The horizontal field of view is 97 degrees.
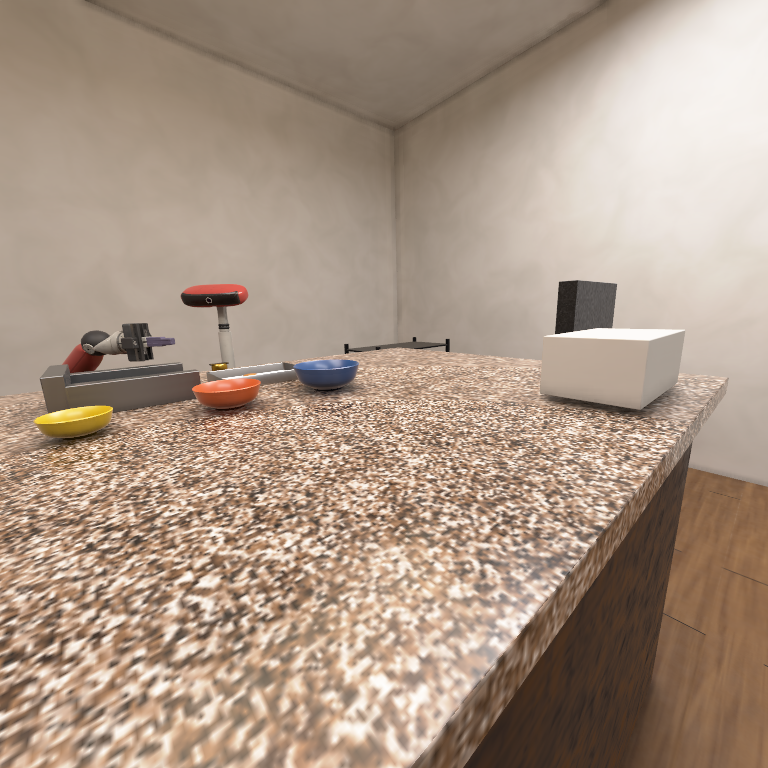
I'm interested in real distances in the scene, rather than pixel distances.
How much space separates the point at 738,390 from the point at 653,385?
222.2 centimetres

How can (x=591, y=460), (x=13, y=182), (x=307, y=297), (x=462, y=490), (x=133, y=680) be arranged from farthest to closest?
(x=307, y=297)
(x=13, y=182)
(x=591, y=460)
(x=462, y=490)
(x=133, y=680)

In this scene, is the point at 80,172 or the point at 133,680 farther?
the point at 80,172

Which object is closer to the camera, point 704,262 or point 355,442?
point 355,442

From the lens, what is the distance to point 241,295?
1.333m

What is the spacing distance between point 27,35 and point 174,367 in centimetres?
276.3

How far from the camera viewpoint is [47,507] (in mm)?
323

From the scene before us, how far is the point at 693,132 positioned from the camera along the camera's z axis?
6.585 ft

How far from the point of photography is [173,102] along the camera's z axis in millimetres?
2459

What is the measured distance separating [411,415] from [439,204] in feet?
11.338

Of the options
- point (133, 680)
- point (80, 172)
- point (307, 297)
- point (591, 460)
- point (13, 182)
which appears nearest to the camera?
point (133, 680)

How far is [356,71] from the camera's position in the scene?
2796mm

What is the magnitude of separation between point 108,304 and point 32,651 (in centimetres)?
288.9

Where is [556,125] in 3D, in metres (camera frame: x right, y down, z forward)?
(1.286, -1.927, 2.540)

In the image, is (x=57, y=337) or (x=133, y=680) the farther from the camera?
(x=57, y=337)

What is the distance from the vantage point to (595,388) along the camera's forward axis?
1.892ft

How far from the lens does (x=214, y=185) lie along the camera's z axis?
2700 millimetres

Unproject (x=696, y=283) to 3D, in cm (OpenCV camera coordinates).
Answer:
(192.5, -61.9, 209.9)

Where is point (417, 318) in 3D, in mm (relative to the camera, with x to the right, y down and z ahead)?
(385, -752, 3911)

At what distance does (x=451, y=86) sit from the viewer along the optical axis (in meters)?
3.019

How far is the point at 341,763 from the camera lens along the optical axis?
0.134m

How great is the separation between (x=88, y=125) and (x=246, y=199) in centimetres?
101.1

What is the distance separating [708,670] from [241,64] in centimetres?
429.9
